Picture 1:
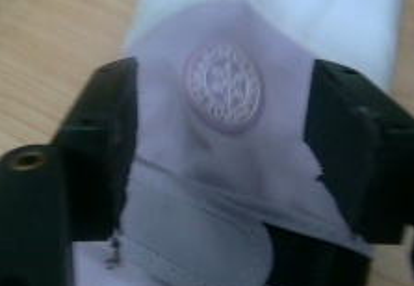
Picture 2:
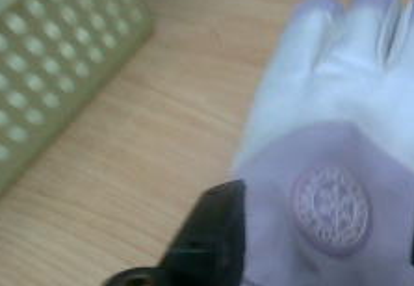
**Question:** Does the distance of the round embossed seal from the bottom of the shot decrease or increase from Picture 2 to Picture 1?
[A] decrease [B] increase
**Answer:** B

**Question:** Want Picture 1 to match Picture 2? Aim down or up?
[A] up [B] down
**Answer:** A

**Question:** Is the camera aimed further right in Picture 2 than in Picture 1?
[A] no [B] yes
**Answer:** A

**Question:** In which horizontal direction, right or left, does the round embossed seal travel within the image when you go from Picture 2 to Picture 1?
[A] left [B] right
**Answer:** A

